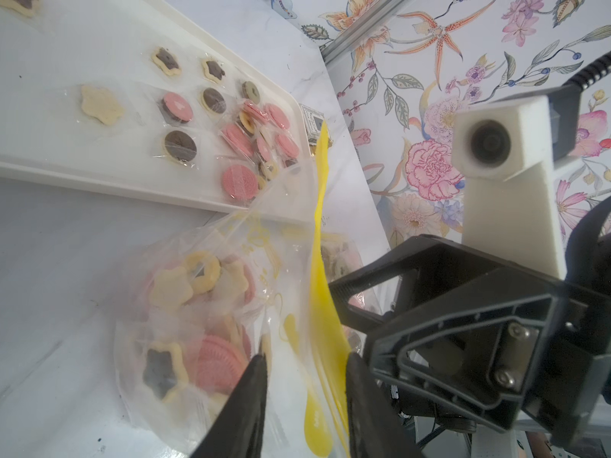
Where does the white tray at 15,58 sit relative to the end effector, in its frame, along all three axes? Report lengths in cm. Left: 20.9 cm, up: 10.4 cm and forward: 15.0 cm
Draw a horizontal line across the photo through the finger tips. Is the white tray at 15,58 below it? No
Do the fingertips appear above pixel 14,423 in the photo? Yes
